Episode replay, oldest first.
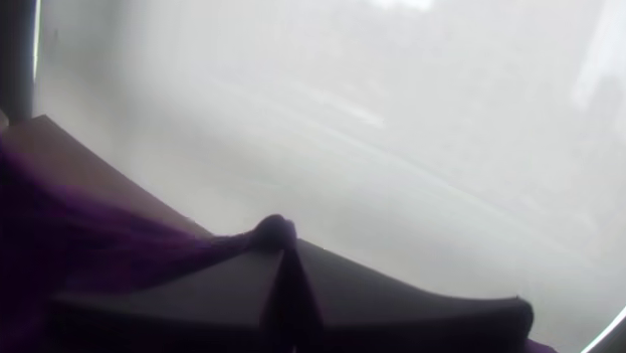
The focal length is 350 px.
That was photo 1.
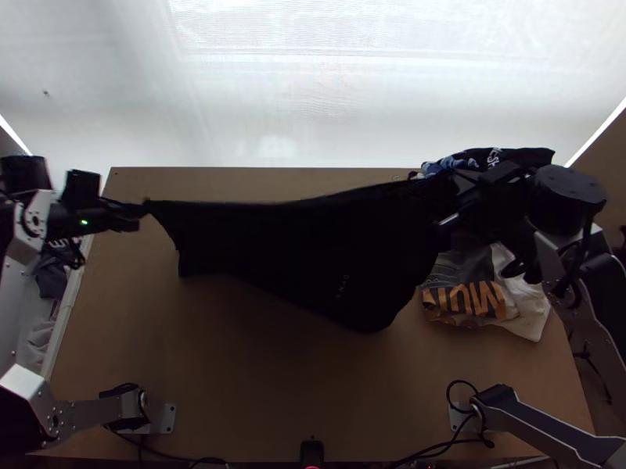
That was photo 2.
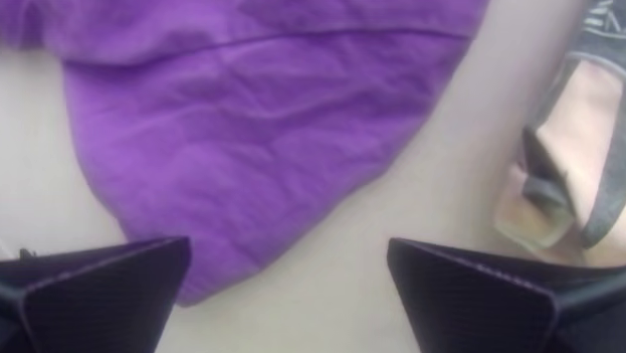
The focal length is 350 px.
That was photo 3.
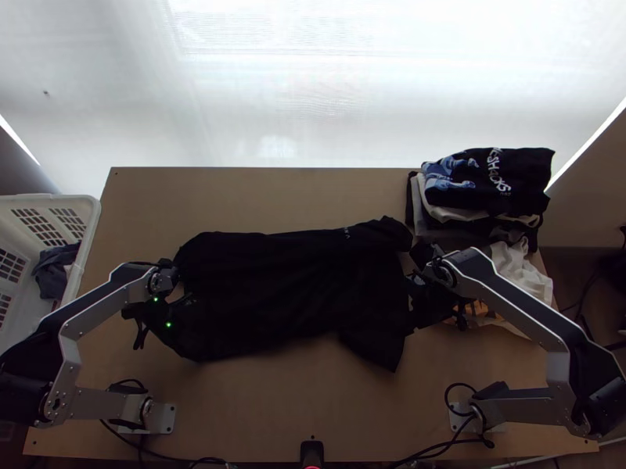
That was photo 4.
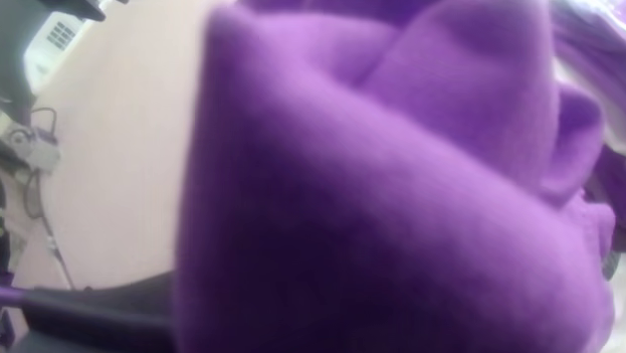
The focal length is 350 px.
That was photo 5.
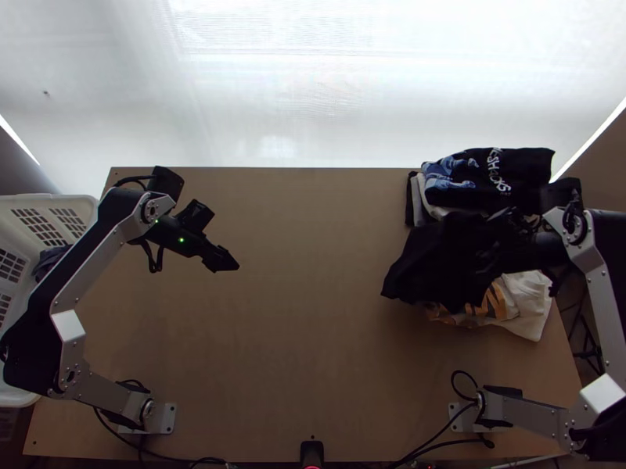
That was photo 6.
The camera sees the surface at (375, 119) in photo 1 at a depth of 567 millimeters.
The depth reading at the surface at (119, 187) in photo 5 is 453 millimeters.
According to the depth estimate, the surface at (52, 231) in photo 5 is 488 millimeters from the camera.
